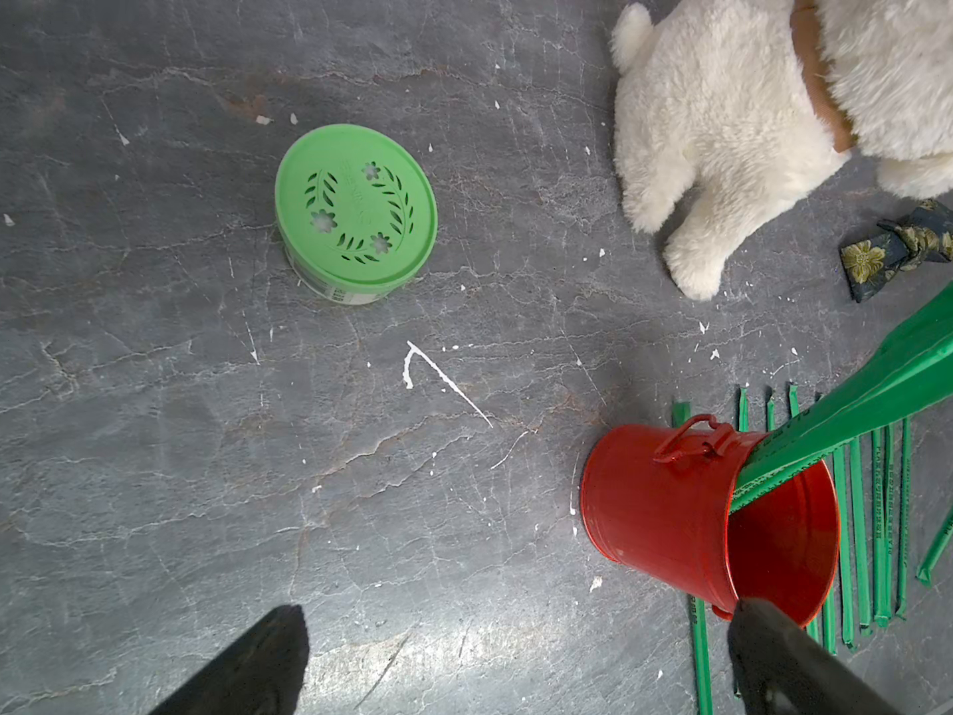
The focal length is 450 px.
Prompt: How big is the gap between the gripper tips and the fluffy white toy dog (meters)?
Response: 0.292 metres

Prompt: Please estimate how far the small round green-lidded jar lies ahead of the gripper tips along its pointing axis. (in meters)
Response: 0.143 metres

Prompt: Tell me how to nudge the arm so it's aiming right at the small round green-lidded jar. (in meters)
Response: left: 0.071 metres / up: 0.064 metres

